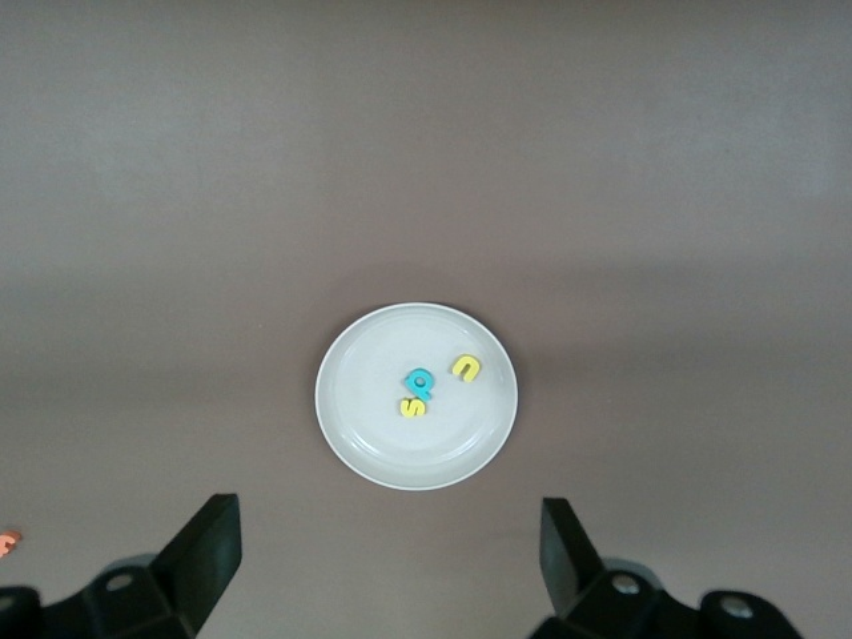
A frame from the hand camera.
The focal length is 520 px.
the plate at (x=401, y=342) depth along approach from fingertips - 35cm
